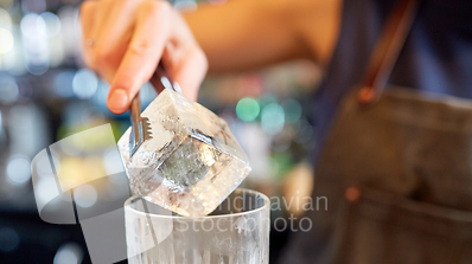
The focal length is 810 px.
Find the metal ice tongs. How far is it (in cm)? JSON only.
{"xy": [142, 121], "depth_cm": 45.7}
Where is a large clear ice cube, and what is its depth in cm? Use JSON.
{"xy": [184, 158], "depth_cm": 43.0}
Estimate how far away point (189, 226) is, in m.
0.431
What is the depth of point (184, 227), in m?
0.432
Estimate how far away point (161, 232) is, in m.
0.438
